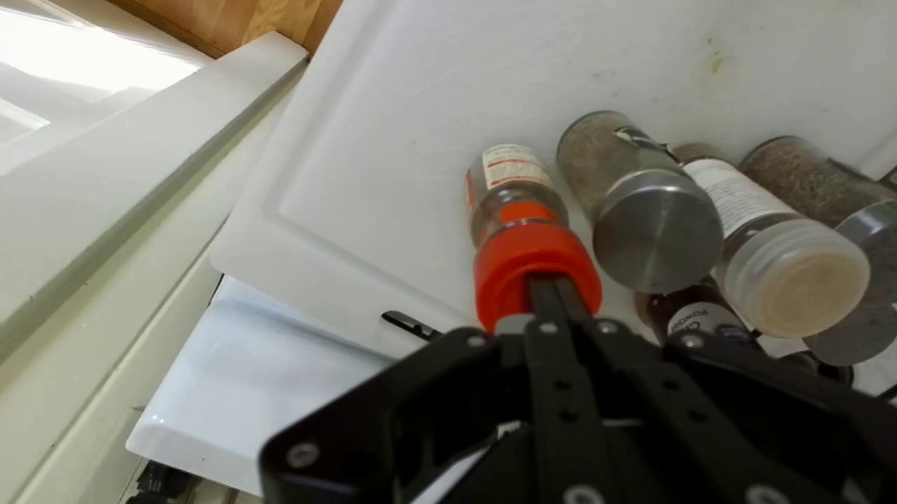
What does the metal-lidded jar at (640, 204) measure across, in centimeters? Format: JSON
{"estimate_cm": 3.7}
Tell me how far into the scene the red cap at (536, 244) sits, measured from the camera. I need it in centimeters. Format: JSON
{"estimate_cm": 16.8}
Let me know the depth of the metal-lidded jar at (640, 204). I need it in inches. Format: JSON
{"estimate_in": 7.0}
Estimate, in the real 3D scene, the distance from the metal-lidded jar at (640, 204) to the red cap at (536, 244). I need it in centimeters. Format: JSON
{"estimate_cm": 4.1}
